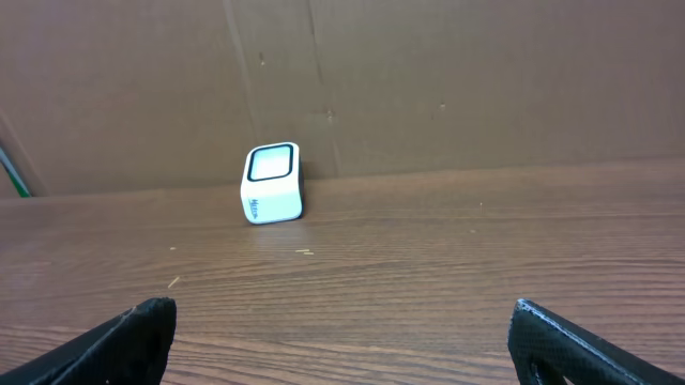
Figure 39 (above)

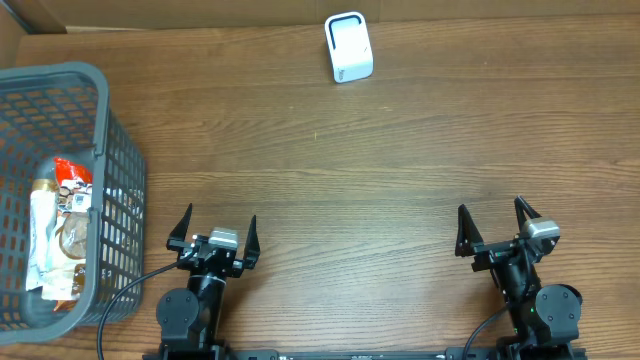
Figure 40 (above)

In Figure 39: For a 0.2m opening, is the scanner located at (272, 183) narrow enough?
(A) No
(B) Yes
B
